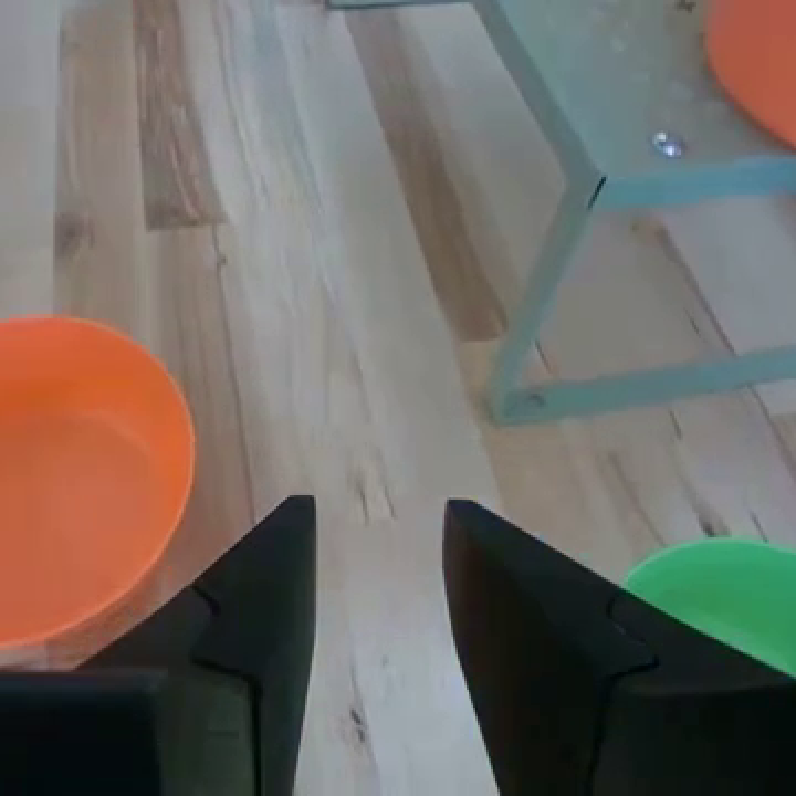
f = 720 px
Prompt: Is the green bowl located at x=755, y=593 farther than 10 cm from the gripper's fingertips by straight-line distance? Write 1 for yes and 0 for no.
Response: 1

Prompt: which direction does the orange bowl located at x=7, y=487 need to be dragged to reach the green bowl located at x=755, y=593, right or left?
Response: right

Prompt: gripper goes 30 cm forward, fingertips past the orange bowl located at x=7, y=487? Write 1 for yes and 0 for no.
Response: 1

